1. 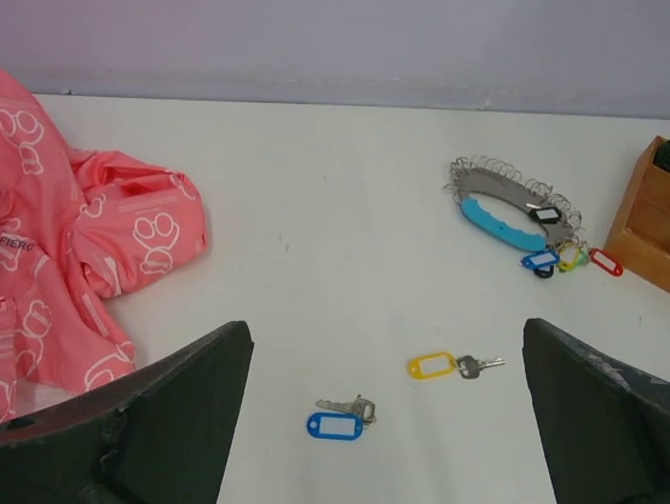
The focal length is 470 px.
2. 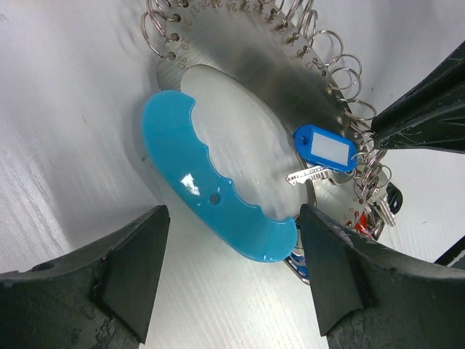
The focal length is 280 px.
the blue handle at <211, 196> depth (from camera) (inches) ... 6
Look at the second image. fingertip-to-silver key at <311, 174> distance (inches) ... 2
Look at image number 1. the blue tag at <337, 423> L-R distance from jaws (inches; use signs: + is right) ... -2
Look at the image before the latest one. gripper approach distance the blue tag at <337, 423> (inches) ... 3
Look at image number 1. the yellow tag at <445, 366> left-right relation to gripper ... right
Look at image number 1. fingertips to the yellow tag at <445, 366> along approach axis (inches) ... 6
